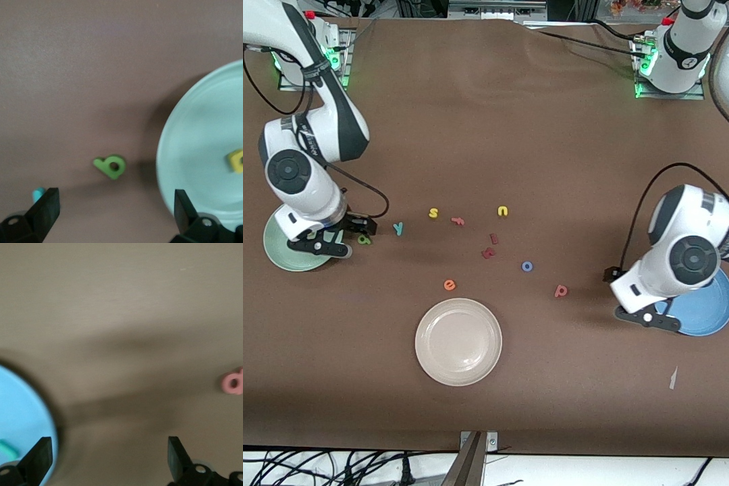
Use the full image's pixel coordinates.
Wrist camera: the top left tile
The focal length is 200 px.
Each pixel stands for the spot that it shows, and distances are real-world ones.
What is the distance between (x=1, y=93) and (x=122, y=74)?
0.418 feet

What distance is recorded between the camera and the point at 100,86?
207 millimetres

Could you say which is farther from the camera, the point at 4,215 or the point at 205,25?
the point at 4,215

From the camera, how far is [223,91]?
199 mm

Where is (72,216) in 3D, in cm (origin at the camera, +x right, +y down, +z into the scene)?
(-5.8, 11.4, 23.5)

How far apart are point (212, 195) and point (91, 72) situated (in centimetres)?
19.5

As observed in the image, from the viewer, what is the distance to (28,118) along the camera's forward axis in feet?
0.700

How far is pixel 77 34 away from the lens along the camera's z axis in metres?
0.198

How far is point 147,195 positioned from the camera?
0.229m

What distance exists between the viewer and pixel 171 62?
20.2 cm

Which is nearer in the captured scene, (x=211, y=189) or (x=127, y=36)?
(x=127, y=36)

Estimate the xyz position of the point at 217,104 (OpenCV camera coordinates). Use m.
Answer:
(0.103, -0.018, 0.203)

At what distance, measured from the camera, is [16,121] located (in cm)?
21.4

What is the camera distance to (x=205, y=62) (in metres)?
0.202

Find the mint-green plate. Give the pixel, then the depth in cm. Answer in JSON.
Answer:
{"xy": [206, 116], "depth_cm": 20.6}

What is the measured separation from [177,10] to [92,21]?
8.6 centimetres

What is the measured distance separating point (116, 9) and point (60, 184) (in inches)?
7.72

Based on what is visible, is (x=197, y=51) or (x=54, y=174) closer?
(x=197, y=51)
